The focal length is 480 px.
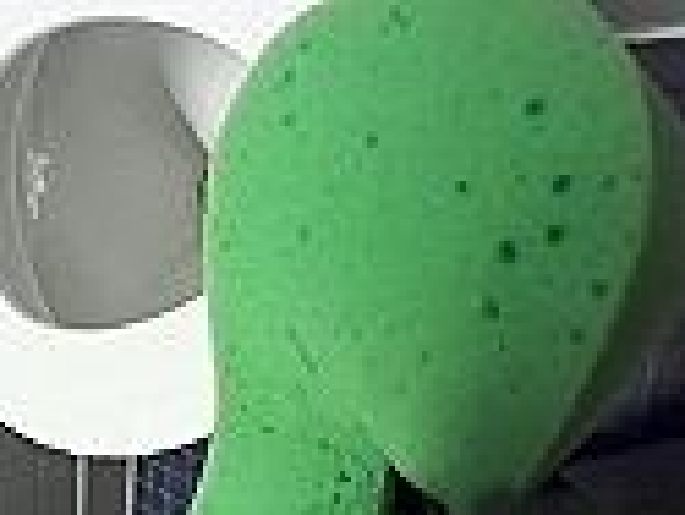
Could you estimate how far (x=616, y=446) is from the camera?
538mm

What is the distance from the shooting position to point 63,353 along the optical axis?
0.36 metres

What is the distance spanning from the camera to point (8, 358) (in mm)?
378

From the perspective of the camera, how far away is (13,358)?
377 mm
